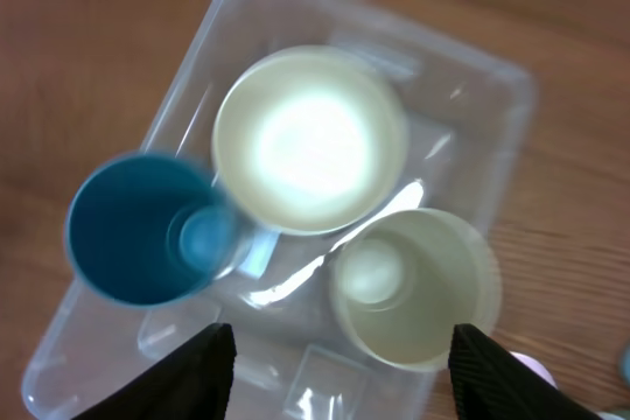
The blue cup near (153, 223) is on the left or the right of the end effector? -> left
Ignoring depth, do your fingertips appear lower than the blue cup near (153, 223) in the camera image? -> yes
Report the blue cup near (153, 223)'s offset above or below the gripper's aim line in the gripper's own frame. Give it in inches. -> down: 2.7 inches
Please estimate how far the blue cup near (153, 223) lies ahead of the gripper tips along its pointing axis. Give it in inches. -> 8.1 inches
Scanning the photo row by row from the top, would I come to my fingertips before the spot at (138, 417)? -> yes
